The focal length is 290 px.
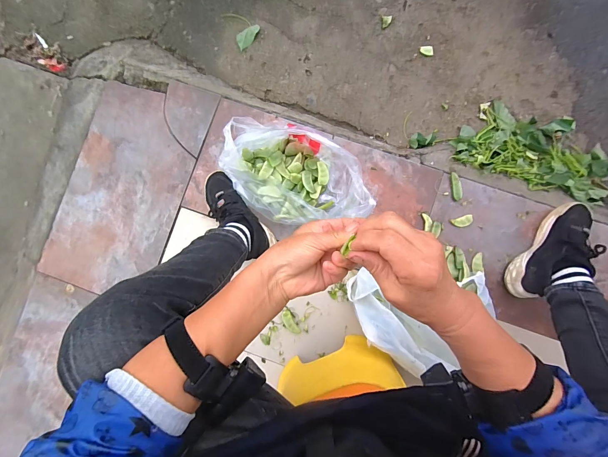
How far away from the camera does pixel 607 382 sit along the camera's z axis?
0.425 metres

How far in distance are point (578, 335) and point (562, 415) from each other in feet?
1.206

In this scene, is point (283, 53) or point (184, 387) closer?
point (184, 387)

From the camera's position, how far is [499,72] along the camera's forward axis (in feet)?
2.662

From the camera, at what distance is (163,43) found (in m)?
0.826

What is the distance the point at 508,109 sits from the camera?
80.2cm

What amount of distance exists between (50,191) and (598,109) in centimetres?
147.2

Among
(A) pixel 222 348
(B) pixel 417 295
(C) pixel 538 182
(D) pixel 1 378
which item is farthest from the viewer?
(C) pixel 538 182

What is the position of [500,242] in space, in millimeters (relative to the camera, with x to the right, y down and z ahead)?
(480, 34, 707)

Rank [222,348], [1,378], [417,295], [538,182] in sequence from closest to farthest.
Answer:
[417,295] → [222,348] → [1,378] → [538,182]

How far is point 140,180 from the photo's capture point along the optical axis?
711 millimetres

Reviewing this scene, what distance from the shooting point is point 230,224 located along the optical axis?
59.6 cm

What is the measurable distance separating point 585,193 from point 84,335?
3.550 feet

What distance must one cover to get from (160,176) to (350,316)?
576 millimetres

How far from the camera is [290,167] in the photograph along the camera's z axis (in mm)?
681

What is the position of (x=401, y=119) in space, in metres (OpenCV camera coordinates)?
(0.274, -0.305, 0.815)

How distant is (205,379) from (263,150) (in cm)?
52.6

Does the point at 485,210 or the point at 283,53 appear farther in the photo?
the point at 283,53

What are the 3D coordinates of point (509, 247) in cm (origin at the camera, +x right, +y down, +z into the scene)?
(50.2, 4.6, 70.7)

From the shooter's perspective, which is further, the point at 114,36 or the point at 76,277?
the point at 114,36

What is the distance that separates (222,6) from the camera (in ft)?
2.704

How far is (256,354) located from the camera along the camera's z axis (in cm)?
68.2

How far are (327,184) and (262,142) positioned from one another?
0.179 metres
